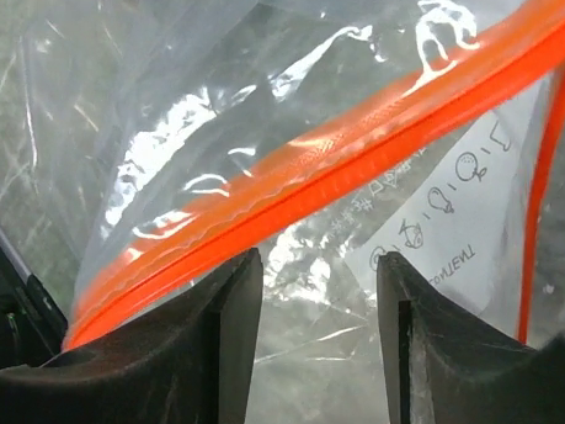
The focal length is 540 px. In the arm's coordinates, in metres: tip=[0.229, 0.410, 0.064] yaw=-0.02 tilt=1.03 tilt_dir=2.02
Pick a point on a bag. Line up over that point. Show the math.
Bag: at (316, 146)
Where the gripper would land: (411, 248)
Gap right in the image ≈ 0.004 m
Gap up in the image ≈ 0.032 m
Image right, in the arm's axes = (cos(yaw), sin(yaw)) = (cos(-0.02), sin(-0.02)) = (1.000, -0.020)
Image up, in the arm's axes = (-sin(yaw), cos(yaw)) = (0.020, 1.000)
Move = gap right × image right + gap up × image up = 0.004 × (1.000, -0.020) + 0.032 × (0.020, 1.000) = (0.005, 0.032) m
Goal = tip + move = (0.229, 0.410) + (0.005, 0.032) = (0.234, 0.442) m
Length of the move = √(0.005² + 0.032²) = 0.032 m
Already lined up (within 0.02 m)? 0.032 ≥ 0.02, so no
